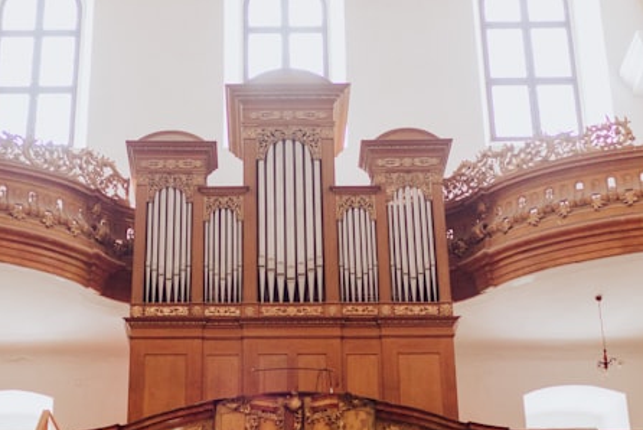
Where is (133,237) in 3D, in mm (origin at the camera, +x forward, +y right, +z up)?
(14137, -1963, -233)

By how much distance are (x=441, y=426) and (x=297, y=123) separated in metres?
3.99

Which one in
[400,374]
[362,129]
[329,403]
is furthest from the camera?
[362,129]

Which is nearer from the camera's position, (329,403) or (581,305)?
(329,403)

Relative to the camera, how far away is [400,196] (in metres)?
13.8

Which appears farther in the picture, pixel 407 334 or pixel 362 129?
pixel 362 129

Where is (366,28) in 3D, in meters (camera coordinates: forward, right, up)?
(17.74, 0.59, 2.42)

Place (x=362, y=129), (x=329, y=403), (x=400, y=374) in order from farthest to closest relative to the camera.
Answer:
(x=362, y=129) > (x=400, y=374) > (x=329, y=403)

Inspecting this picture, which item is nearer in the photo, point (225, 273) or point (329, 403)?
point (329, 403)

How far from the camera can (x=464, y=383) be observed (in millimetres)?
15712

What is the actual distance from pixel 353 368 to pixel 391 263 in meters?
1.17

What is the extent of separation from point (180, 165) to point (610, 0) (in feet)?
23.0

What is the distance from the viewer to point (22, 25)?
18.4m

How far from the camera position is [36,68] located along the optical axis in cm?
1804

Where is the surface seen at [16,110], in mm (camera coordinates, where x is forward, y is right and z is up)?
(17712, -3995, 1370)

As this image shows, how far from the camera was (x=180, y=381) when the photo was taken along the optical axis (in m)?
12.8

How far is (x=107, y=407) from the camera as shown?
1533 cm

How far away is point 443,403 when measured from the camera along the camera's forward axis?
1285cm

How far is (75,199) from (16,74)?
4748 mm

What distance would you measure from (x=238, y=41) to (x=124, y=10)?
156cm

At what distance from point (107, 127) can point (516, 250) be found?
5.82m

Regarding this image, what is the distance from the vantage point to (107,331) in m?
15.0

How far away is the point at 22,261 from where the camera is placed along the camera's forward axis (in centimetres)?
1335
